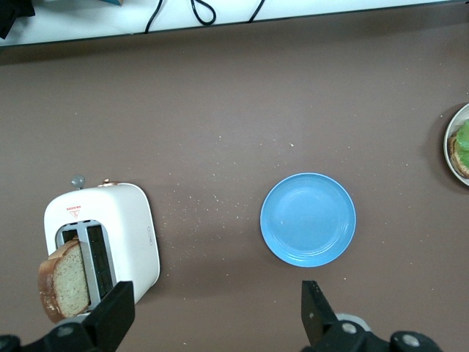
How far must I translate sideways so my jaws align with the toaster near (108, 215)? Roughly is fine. 20 cm left.
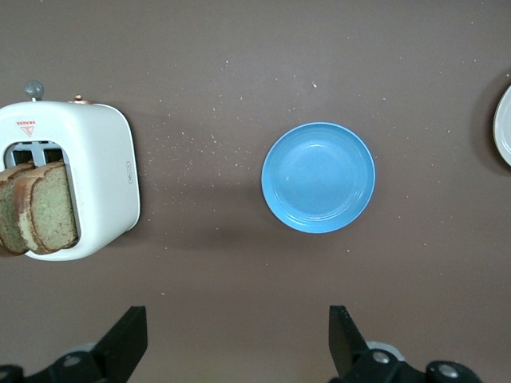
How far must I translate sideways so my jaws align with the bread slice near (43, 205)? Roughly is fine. 25 cm left.
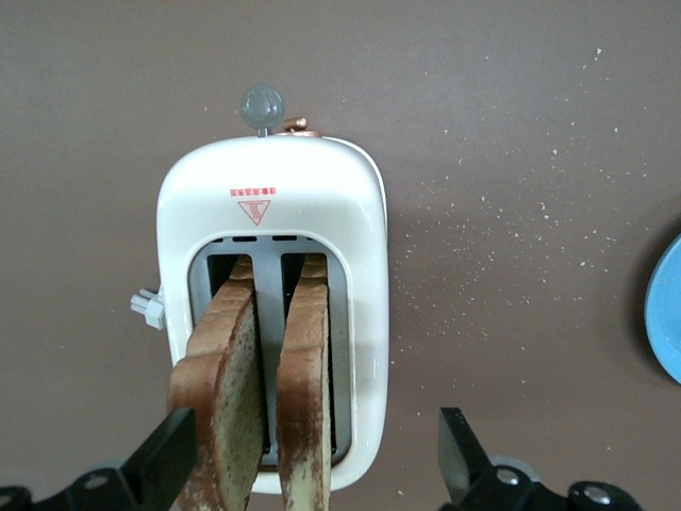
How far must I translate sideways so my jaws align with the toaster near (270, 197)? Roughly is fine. 3 cm left.
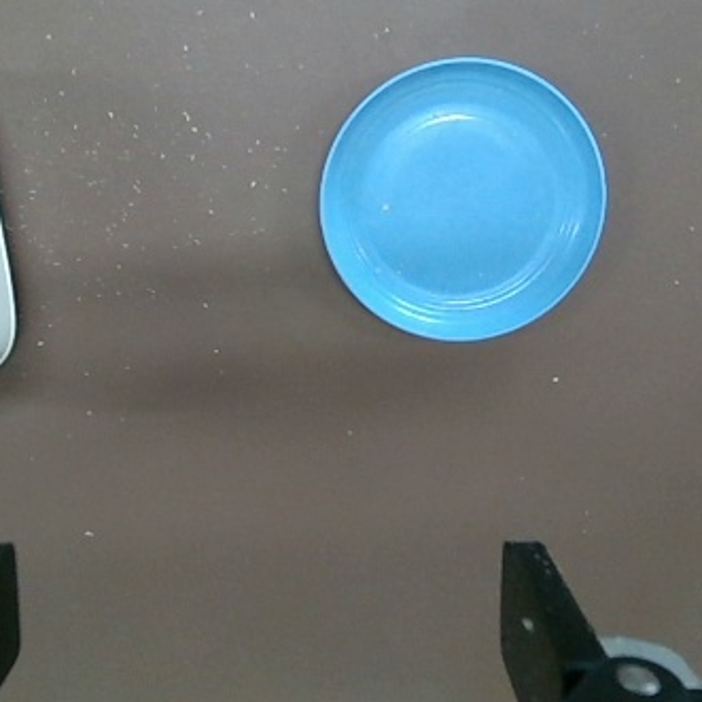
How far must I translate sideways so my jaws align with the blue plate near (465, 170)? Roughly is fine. 12 cm right.
